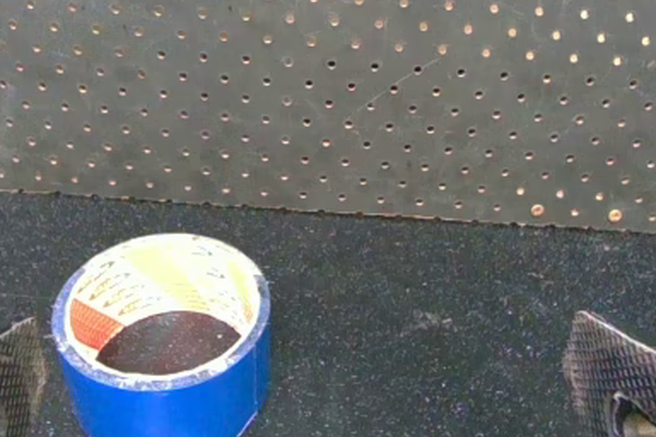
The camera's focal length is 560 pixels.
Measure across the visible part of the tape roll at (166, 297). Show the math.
Physical span ≈ 8.5 cm
Opposite edges: (57, 343), (269, 343)
Span in the image = 269 - 57 = 212 px
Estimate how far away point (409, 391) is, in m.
0.27
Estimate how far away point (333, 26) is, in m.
0.33
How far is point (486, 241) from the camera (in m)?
0.36
